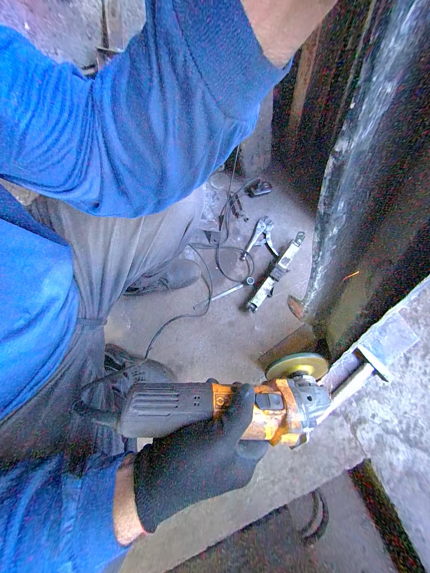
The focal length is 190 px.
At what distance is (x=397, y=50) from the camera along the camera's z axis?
0.069 m

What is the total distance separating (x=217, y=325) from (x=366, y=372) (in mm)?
444

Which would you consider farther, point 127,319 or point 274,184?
point 274,184

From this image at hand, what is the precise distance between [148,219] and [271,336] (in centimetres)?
60.6

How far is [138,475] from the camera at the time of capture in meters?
0.194

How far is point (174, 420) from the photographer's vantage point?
210 mm

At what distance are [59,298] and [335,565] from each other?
1.076 m

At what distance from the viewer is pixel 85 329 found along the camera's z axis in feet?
1.115

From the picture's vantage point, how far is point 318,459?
639 millimetres

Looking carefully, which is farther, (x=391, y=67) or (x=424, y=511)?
(x=424, y=511)

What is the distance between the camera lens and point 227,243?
0.773m

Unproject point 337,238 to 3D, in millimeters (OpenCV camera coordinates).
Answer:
(91, -36, 142)

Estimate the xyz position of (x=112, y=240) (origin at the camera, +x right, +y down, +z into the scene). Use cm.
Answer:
(-17.1, -7.7, 32.1)

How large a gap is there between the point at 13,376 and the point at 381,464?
1022 millimetres

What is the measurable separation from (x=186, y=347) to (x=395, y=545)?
0.934 meters

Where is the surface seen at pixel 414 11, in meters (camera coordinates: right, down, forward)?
(0.065, -0.090, 0.062)

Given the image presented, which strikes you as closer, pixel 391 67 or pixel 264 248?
pixel 391 67

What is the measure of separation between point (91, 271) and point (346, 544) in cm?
115.3

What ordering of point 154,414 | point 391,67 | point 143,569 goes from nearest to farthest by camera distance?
point 391,67
point 154,414
point 143,569

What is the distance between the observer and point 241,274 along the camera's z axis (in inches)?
29.83

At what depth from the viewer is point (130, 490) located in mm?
184

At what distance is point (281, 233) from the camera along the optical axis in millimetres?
808

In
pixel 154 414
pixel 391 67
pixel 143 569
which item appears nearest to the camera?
pixel 391 67
